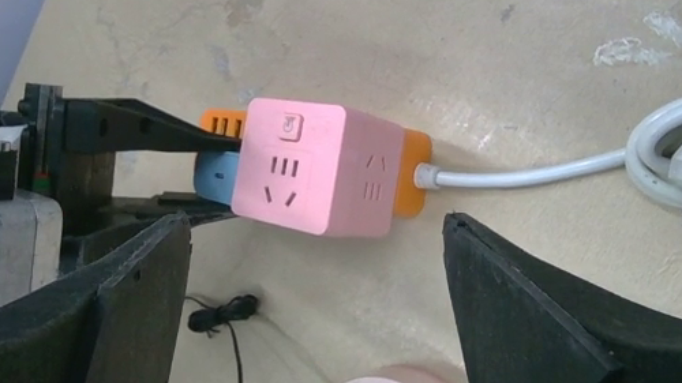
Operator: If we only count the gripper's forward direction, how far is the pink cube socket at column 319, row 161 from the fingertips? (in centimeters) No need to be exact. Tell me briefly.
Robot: About 9 cm along the axis.
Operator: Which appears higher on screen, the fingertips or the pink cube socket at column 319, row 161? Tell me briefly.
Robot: In the image, the pink cube socket at column 319, row 161 appears higher than the fingertips.
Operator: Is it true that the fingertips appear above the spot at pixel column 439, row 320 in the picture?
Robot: Yes.
